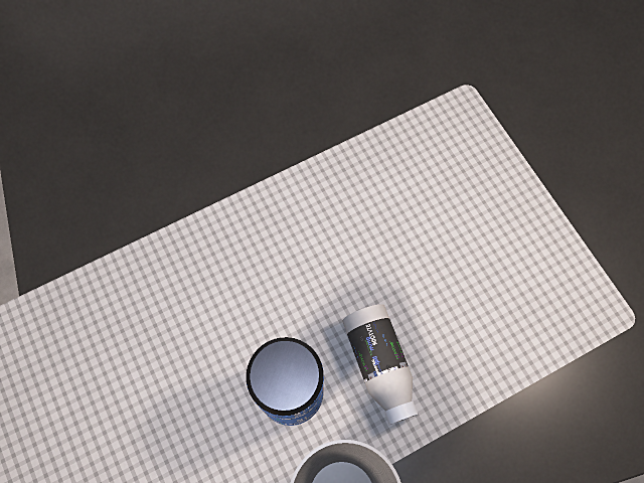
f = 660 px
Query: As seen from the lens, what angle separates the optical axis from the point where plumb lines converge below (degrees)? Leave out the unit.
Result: 20
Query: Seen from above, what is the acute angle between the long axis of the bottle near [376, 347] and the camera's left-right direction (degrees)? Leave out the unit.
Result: 71
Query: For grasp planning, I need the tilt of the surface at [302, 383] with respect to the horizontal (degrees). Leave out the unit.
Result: 0
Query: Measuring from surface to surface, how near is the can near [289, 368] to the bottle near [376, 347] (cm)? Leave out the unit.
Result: 3.9
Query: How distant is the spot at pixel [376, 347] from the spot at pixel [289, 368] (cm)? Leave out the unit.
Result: 11.5
